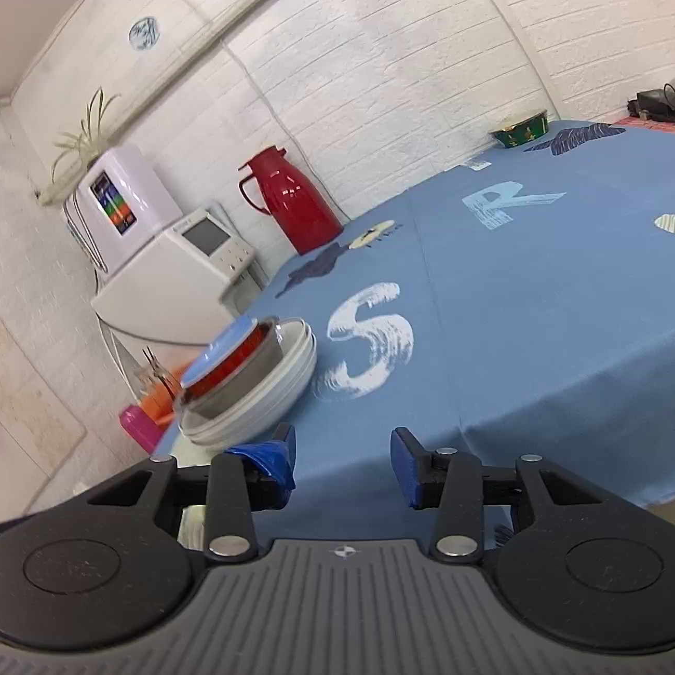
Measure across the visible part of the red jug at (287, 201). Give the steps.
Physical span ≈ 12.9 cm
Edge pixels: (271, 215), (311, 183)
Span in pixels = √((311 - 271)² + (215 - 183)²) = 51 px
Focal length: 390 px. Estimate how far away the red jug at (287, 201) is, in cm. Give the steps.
Depth = focal length × physical span / span in pixels = 390 × 12.9 / 51 = 98.6 cm
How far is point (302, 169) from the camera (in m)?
0.971
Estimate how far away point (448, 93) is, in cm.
81.8
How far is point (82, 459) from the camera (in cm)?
84.6
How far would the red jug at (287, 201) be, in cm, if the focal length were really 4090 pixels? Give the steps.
Depth = focal length × physical span / span in pixels = 4090 × 12.9 / 51 = 1034.5 cm
